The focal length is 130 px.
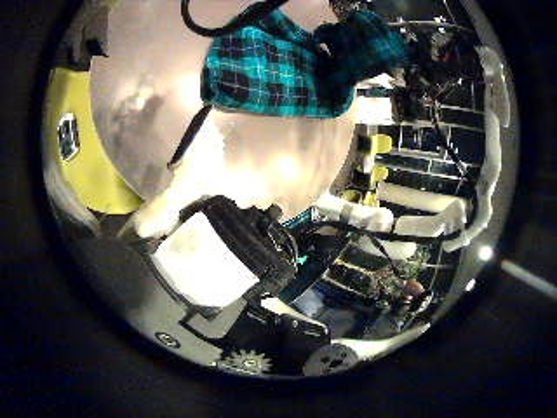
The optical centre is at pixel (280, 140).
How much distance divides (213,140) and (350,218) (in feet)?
1.71

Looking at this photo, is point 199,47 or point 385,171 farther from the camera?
point 385,171

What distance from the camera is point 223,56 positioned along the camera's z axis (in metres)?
0.17

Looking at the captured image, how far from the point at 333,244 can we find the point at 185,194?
1.695 feet

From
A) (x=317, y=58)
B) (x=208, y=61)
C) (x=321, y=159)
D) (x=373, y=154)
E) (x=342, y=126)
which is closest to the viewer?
(x=208, y=61)

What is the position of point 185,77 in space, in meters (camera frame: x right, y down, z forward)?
(-0.136, -0.091, 0.150)

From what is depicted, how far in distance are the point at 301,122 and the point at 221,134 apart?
0.20m

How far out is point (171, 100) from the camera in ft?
0.47

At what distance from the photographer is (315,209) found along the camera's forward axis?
1.724 feet

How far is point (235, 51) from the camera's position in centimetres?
17.8

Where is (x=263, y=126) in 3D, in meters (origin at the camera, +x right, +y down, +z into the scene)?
(-0.032, -0.028, 0.252)

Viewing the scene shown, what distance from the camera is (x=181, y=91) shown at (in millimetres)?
151

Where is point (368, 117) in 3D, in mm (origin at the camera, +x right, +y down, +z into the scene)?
(633, -170, 835)

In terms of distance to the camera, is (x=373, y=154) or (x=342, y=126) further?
(x=373, y=154)

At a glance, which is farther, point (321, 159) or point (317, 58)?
point (321, 159)

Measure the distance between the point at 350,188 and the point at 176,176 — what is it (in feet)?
11.30

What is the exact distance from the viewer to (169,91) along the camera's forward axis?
5.47 inches

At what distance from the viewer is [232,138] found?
21.3 cm

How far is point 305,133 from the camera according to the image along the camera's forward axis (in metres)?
0.34

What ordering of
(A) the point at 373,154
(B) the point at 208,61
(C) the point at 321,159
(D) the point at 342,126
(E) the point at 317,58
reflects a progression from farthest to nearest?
1. (A) the point at 373,154
2. (D) the point at 342,126
3. (C) the point at 321,159
4. (E) the point at 317,58
5. (B) the point at 208,61

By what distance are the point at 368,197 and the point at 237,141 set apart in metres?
3.76

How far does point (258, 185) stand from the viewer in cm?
25.8

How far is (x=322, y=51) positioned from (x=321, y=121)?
8.83 inches
